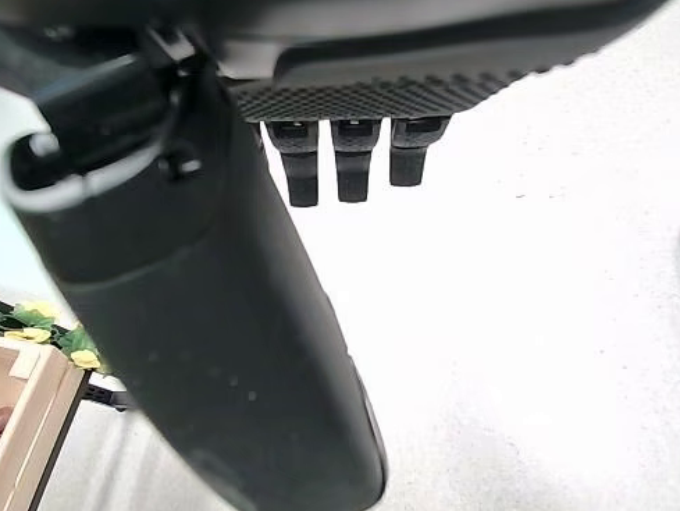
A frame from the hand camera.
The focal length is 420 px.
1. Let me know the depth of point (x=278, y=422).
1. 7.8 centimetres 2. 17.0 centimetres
1
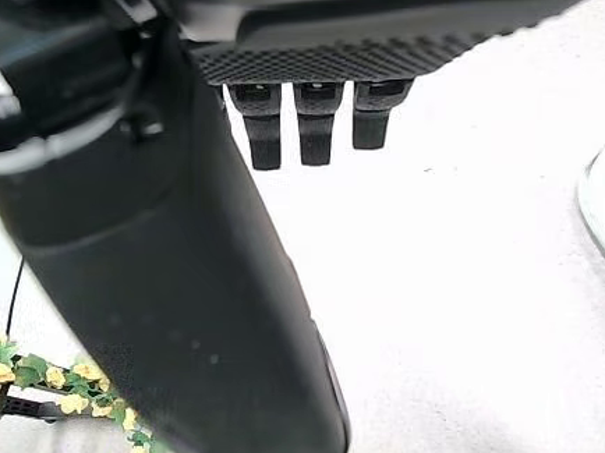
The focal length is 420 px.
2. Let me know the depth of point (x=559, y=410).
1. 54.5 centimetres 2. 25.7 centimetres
1
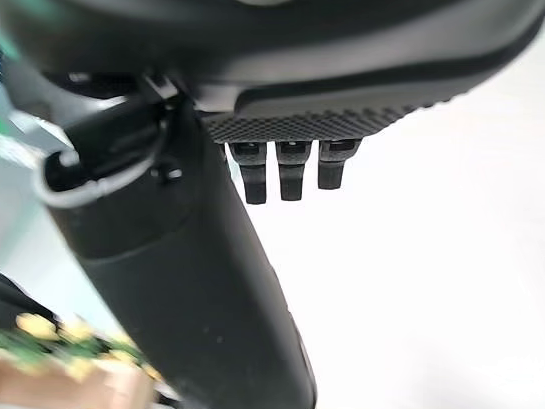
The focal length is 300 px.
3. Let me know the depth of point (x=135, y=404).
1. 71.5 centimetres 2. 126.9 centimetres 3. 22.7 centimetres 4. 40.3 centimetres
4
